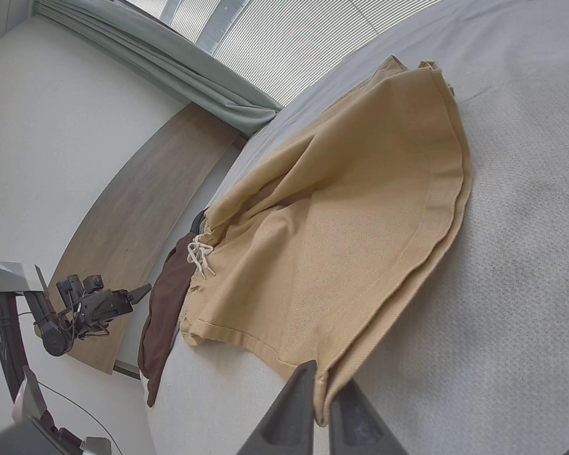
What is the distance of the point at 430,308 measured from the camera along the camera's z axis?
72 millimetres

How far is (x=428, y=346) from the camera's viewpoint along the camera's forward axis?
0.208 feet

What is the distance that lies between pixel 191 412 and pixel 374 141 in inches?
12.83

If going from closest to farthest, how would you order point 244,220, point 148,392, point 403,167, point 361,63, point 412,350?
point 412,350 < point 403,167 < point 244,220 < point 148,392 < point 361,63

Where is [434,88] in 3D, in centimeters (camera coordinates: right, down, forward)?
(7.2, -7.4, 8.1)

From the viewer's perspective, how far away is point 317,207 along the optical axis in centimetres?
17.7

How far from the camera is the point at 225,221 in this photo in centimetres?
32.7

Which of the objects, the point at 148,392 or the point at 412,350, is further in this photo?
the point at 148,392

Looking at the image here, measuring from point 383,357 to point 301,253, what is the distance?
98mm

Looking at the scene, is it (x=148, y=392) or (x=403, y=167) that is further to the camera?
(x=148, y=392)

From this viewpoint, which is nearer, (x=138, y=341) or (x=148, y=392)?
(x=148, y=392)

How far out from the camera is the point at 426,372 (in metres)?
0.06

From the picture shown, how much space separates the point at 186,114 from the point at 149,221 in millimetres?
714

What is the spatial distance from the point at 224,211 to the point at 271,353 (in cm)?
21.7

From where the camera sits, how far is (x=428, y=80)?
3.16 inches

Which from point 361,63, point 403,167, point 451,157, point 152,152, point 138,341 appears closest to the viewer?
point 451,157

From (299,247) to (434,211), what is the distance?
0.10 m

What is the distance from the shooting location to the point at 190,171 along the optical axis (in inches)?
44.64

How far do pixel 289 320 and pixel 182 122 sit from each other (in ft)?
4.62

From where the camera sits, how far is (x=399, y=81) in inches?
3.66

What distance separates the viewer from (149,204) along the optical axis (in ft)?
3.13

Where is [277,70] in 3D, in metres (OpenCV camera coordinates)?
(-0.064, -0.879, 1.061)

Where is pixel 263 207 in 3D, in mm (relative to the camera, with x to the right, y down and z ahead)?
(-25, -23, 254)
